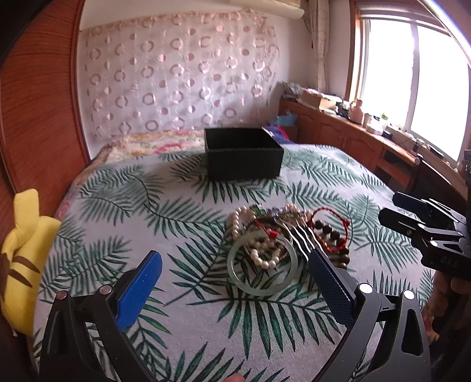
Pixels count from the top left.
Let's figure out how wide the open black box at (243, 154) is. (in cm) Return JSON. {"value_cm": 12.5}
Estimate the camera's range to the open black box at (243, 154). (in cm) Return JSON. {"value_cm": 27.5}
